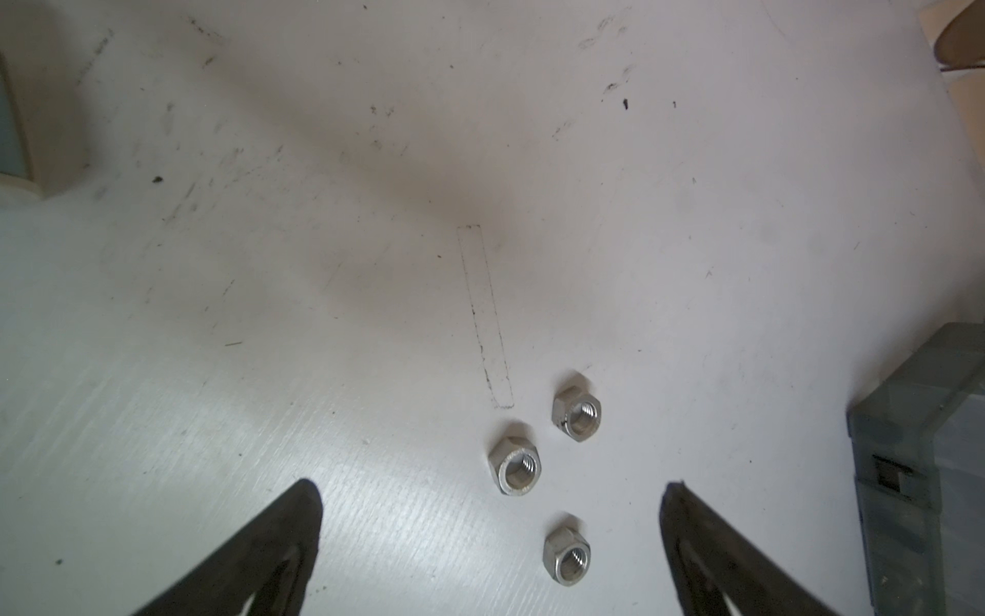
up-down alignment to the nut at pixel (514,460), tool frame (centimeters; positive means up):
-6
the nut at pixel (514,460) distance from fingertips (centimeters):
9
